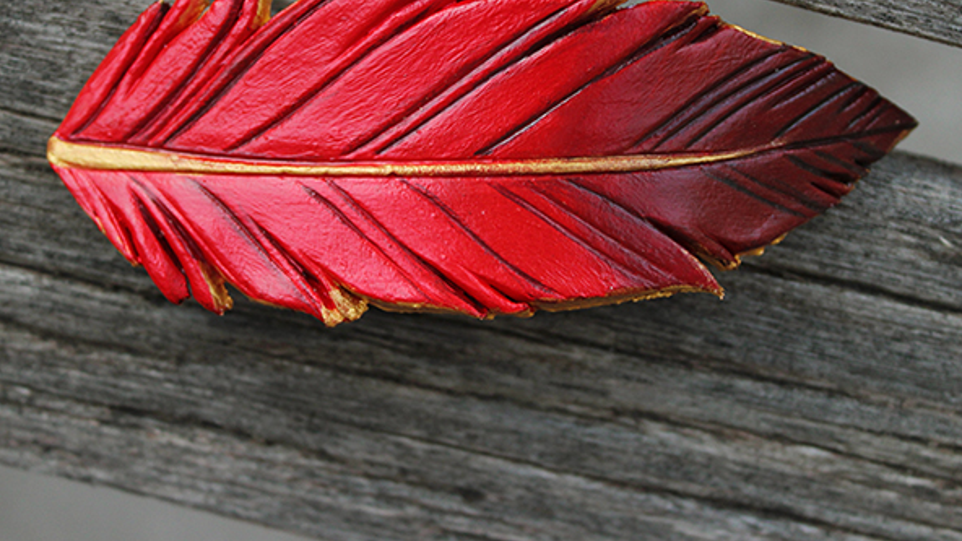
In this picture, how far from the camera is the red leather feather seen at (452, 142)? [mm] Answer in a sentence. That's 93 millimetres.
